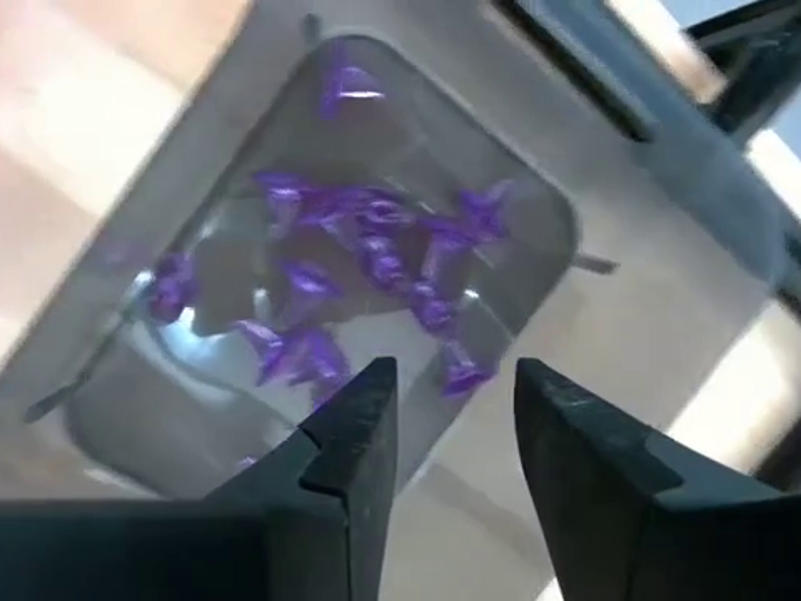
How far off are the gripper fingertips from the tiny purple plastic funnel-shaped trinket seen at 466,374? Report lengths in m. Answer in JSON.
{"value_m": 0.092}
